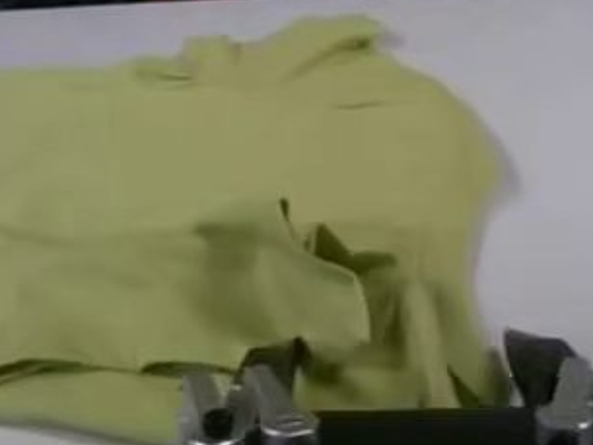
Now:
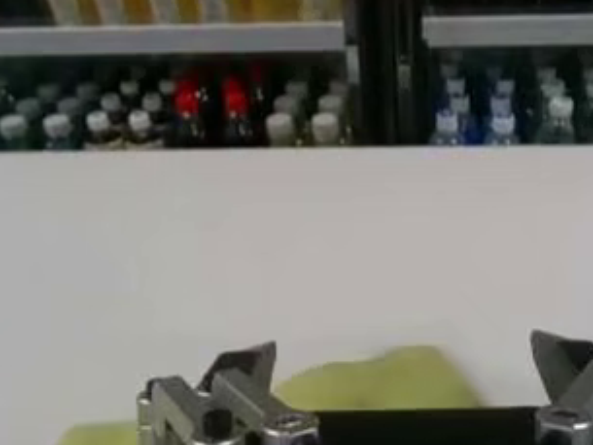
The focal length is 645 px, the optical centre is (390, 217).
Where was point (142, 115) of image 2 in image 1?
hidden
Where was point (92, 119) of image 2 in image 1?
hidden
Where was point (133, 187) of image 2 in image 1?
[111, 22]
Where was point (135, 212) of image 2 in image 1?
[112, 34]
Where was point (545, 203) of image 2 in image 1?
[393, 17]
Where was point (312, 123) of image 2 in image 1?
hidden
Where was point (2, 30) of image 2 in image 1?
out of view
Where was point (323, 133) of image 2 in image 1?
hidden
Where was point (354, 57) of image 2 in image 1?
out of view
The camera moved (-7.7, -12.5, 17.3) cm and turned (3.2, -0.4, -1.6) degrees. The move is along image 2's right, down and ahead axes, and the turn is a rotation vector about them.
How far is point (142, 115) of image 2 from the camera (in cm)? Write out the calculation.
Match in image 1: hidden, so can't triangulate
Estimated depth ≈ 100.0 cm
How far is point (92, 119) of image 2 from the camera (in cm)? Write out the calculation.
Match in image 1: hidden, so can't triangulate
Estimated depth ≈ 100.6 cm
